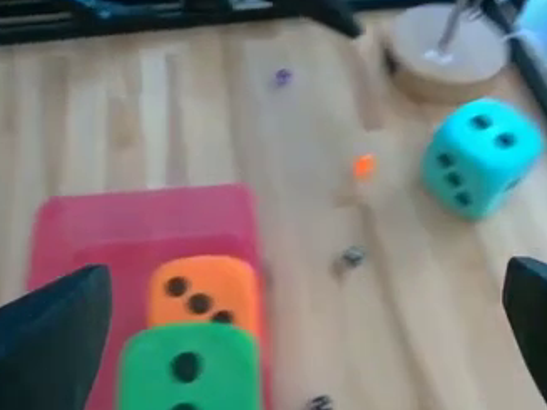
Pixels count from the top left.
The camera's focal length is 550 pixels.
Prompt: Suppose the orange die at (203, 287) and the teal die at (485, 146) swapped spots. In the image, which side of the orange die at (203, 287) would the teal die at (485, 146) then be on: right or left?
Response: left

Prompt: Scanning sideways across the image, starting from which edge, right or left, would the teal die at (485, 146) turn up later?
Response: left

